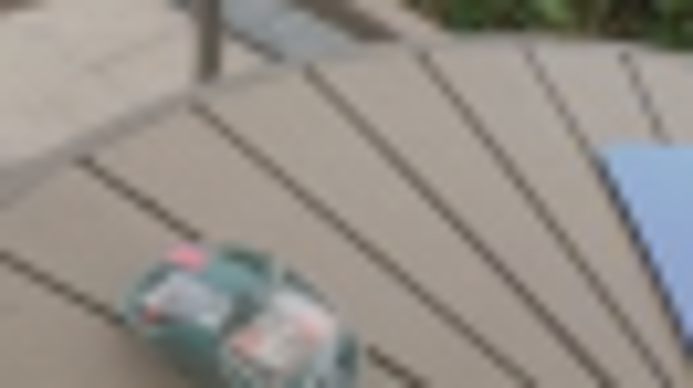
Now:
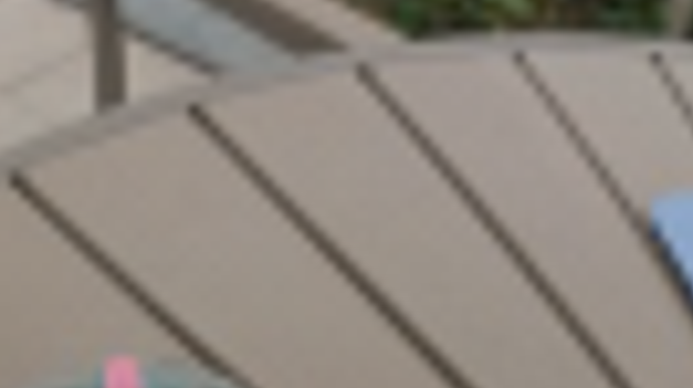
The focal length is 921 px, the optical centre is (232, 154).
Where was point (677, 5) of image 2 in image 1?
out of view
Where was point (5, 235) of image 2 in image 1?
[196, 138]
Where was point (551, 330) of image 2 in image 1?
[530, 212]
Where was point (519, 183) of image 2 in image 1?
[519, 129]
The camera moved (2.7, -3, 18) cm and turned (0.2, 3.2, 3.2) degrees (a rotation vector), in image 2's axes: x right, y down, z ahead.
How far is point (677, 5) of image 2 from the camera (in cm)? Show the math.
Same point in image 1: out of view, so can't triangulate
Depth ≈ 147.3 cm
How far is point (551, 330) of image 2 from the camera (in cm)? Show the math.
Same point in image 1: (530, 212)
Lens distortion: too large to triangulate
Depth ≈ 26.0 cm
